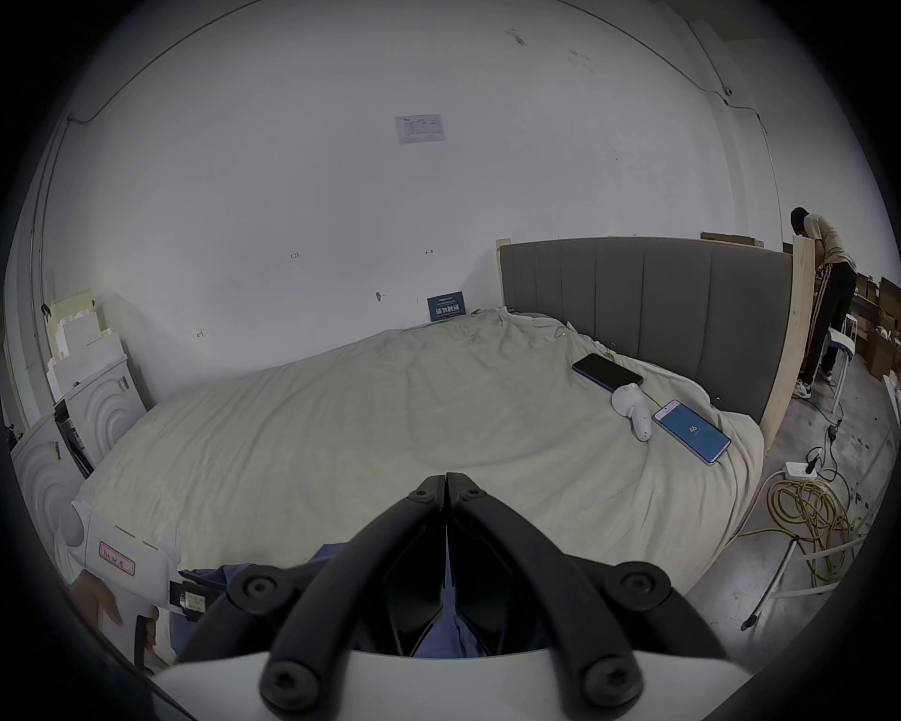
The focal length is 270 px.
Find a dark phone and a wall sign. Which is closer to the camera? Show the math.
Dark phone: at (592, 366), depth ≈ 56.6 cm
Wall sign: at (442, 306), depth ≈ 127.6 cm
Compare the depths: 56.6 < 127.6
Answer: dark phone
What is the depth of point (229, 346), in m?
1.033
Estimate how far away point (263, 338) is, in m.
1.079
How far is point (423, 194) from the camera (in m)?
1.070
